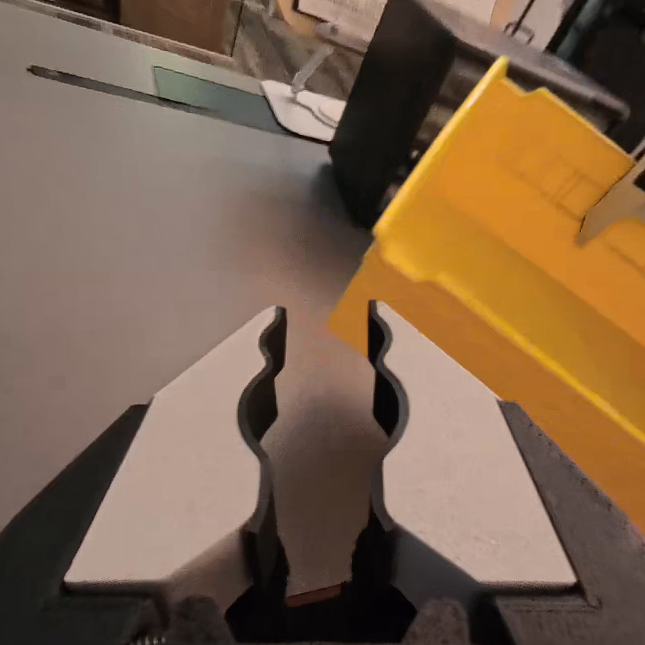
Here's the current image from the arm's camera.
the black cabinet at (395, 109) rearward offset from the grey table at (9, 244) ... 15.5 cm
depth to the spot at (540, 467) ... 7.8 cm
closest to lens, the yellow drawer at (561, 275) or the spot at (81, 598) ... the spot at (81, 598)
distance from camera to the spot at (282, 132) ... 69.4 cm
the spot at (574, 272) range from camera ... 38.7 cm
the spot at (530, 100) distance from lens ... 33.8 cm
range to the spot at (605, 190) ... 34.9 cm
straight-line distance the spot at (540, 467) to the grey table at (9, 244) ... 40.5 cm
